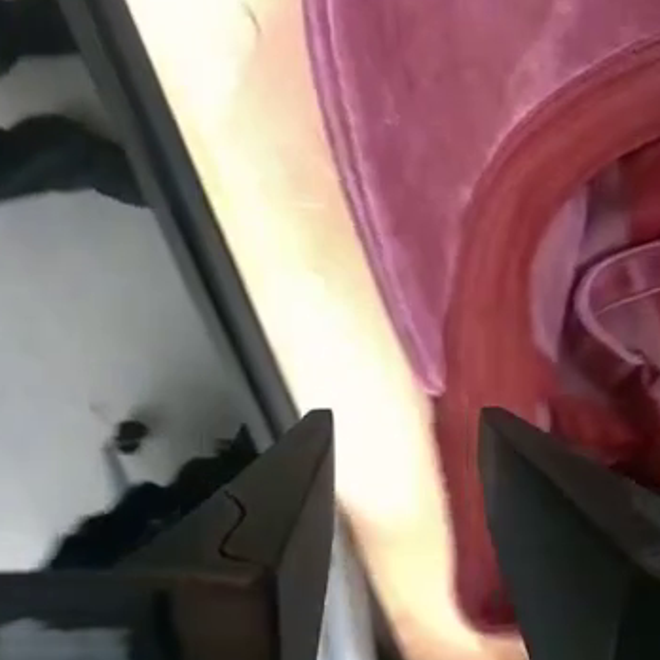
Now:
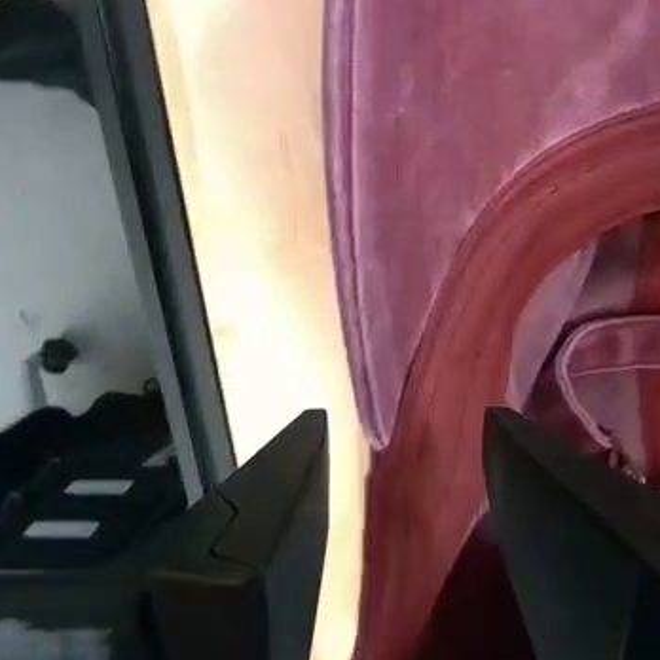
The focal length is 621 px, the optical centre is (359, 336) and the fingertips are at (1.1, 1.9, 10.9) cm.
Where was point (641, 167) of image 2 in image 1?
[605, 117]
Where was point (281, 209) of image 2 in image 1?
[313, 237]
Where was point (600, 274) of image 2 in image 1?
[595, 219]
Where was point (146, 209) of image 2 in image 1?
[201, 268]
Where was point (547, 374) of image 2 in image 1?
[572, 315]
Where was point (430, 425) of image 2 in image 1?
[475, 372]
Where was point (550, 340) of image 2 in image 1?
[567, 285]
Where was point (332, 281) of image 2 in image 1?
[366, 267]
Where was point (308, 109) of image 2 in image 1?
[317, 147]
